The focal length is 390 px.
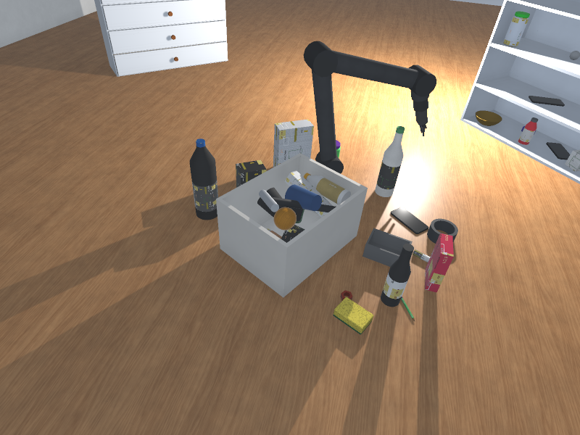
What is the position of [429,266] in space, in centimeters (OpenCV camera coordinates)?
(45.7, 16.0, 128.9)

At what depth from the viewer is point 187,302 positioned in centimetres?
118.9

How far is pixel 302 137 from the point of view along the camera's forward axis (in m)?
1.656

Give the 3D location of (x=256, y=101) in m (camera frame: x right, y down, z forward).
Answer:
(-0.196, -0.677, 2.287)

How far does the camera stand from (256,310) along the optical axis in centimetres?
118.1

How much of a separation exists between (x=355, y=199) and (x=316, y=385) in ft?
1.900

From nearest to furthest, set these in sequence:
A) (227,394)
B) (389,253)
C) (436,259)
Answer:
(227,394), (436,259), (389,253)

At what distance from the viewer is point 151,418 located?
0.932 meters

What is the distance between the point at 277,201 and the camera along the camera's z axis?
4.016ft

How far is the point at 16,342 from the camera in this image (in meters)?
1.059

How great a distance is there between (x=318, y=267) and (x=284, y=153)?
576 millimetres

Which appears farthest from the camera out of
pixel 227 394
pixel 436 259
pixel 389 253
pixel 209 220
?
pixel 209 220

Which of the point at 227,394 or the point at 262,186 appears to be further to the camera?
the point at 262,186

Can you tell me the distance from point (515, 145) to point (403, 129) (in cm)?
93.0

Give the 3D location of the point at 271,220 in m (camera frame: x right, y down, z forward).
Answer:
(-0.070, 0.012, 1.491)

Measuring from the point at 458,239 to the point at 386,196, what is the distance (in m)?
0.332

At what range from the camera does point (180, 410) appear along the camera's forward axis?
949mm

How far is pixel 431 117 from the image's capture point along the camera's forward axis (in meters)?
2.260

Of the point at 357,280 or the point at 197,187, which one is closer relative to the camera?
the point at 357,280

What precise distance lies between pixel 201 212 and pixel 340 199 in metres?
0.515

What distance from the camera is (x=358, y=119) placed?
2.186 metres

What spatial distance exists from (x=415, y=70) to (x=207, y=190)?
2.868ft
